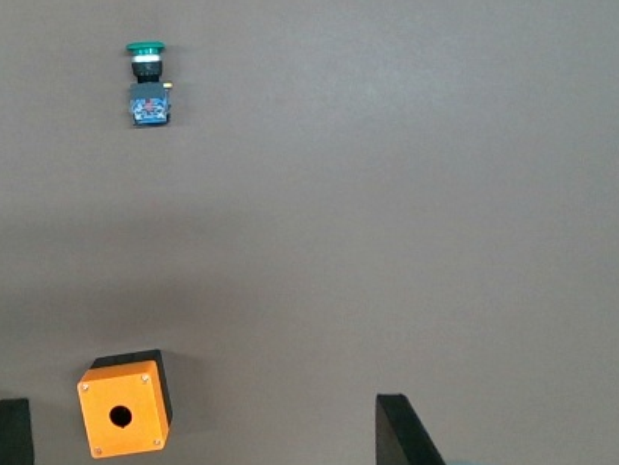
Question: Along the approach axis only, how far from the fingertips to the orange box at (123, 394)?
1: 83.1 cm
2: 38.0 cm
Answer: 2

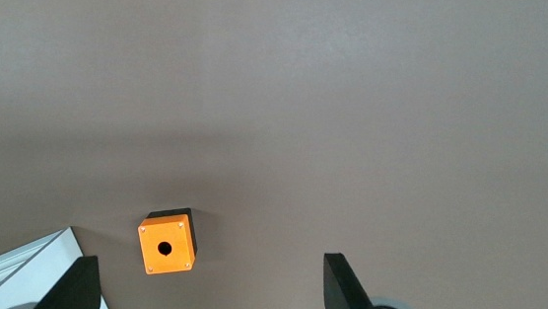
Question: Along the approach axis only, how far from the fingertips to the orange box at (166, 233)?
1: 40.1 cm
2: 23.8 cm
3: 67.6 cm
Answer: 1

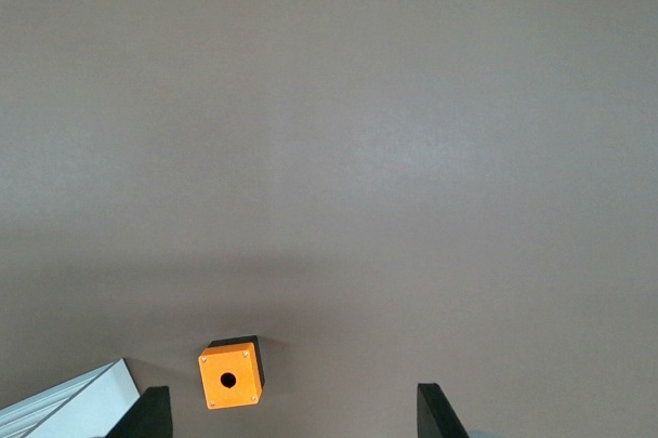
Question: Along the approach axis only, how far from the fingertips to the orange box at (231, 369)?
1: 86.6 cm
2: 39.5 cm
Answer: 2

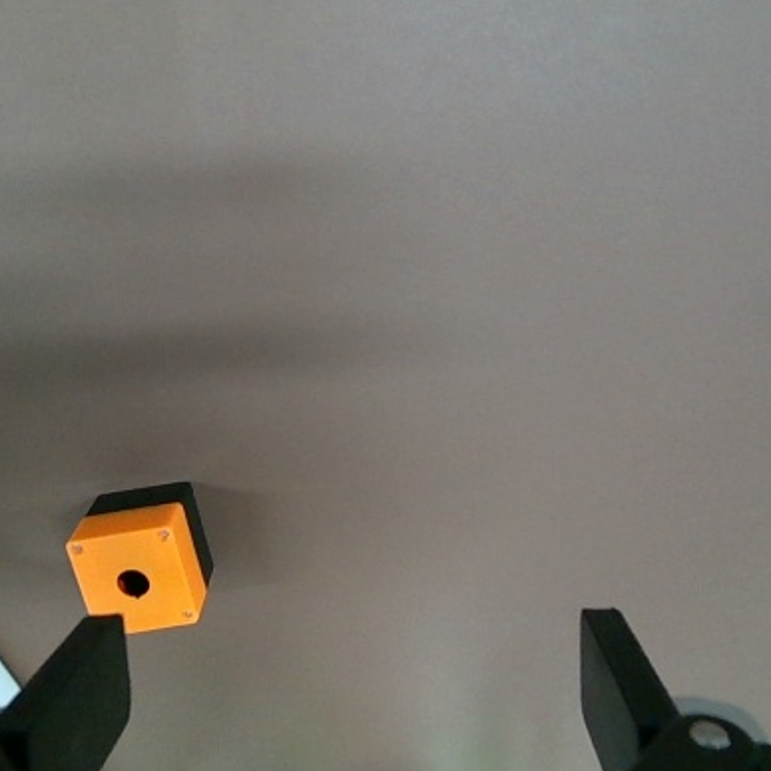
Question: Along the approach axis only, how far from the fingertips to the orange box at (136, 548)?
1: 33.8 cm
2: 58.7 cm
3: 19.5 cm
Answer: 1

